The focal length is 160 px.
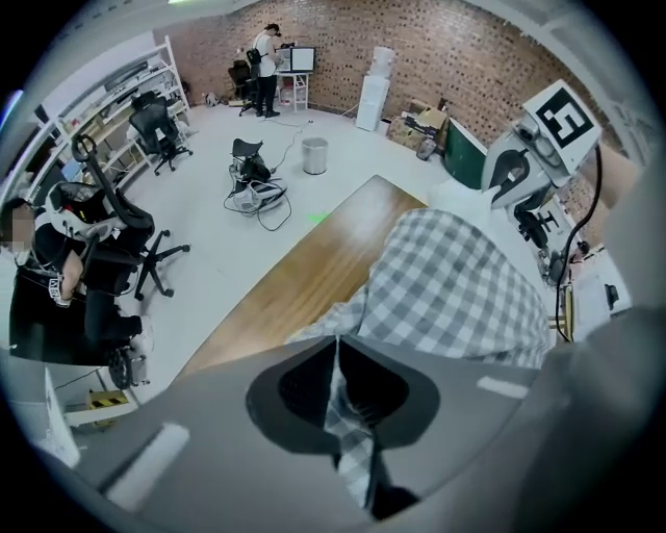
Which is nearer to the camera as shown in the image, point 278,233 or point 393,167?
point 278,233

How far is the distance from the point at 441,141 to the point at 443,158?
31.9 cm

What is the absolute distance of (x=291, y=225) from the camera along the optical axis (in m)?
1.18

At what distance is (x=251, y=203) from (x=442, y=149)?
277.4 cm

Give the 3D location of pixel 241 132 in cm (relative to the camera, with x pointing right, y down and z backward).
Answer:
(-137.9, -193.7, -173.4)

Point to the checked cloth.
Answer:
[458,281]

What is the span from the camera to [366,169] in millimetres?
1563

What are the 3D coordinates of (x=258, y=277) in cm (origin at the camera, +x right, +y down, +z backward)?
(-51.3, 10.0, -99.8)

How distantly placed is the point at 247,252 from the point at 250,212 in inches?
13.03

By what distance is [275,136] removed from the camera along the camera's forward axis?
170.6cm

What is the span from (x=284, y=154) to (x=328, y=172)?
59.9cm

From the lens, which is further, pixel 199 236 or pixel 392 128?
pixel 392 128

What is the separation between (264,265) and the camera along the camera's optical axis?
1.04 m

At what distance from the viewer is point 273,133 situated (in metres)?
1.74

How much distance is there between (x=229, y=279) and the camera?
976 millimetres

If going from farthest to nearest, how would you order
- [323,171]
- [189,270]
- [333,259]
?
[323,171] > [189,270] > [333,259]

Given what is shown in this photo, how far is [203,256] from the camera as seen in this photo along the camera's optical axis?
101.3 cm

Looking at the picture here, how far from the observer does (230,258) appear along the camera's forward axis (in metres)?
1.03
